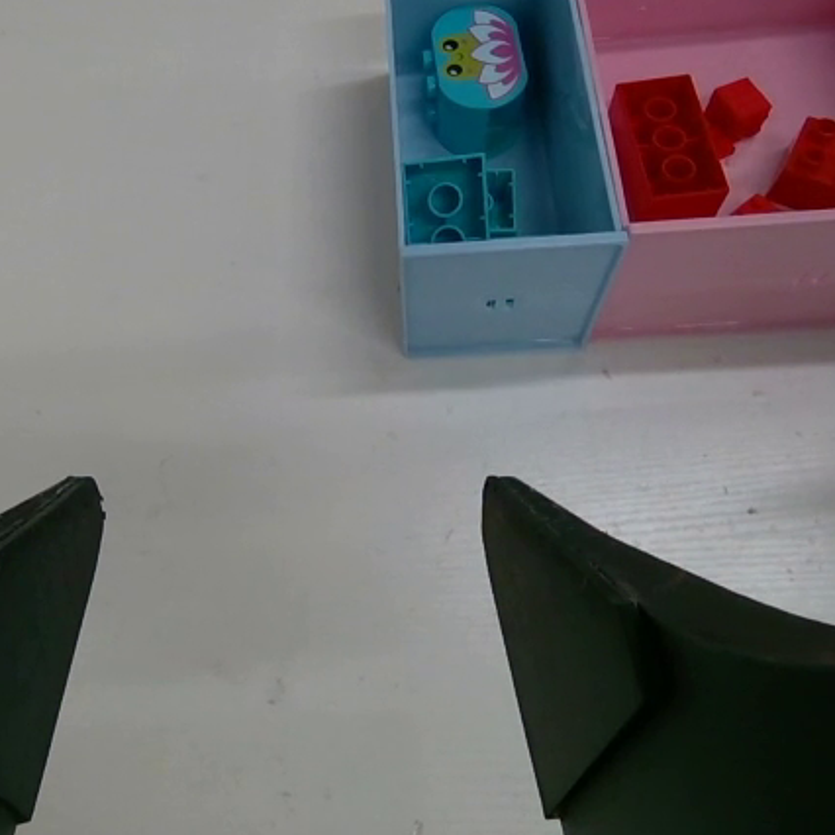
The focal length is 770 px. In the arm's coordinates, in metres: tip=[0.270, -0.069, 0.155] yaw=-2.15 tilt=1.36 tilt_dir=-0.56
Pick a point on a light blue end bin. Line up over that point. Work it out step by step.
Light blue end bin: at (526, 291)
Spot straight below the gripper: (348, 635)
Error right in the image: about 0.072 m
Error up in the image: about 0.111 m
Image right, in the arm's axes = (cos(yaw), sin(yaw)) = (cos(-2.15), sin(-2.15)) = (-0.547, -0.837)
Image up, in the arm's axes = (-sin(yaw), cos(yaw)) = (0.837, -0.547)
Move = error right * image right + error up * image up = 0.072 * (-0.547, -0.837) + 0.111 * (0.837, -0.547) = (0.054, -0.121) m
Goal = tip + move = (0.270, -0.069) + (0.054, -0.121) = (0.324, -0.190) m
Distance to move = sqrt(0.054^2 + (-0.121)^2) = 0.133 m
Lined up to begin with (within 0.02 m)? 0.133 >= 0.02, so no
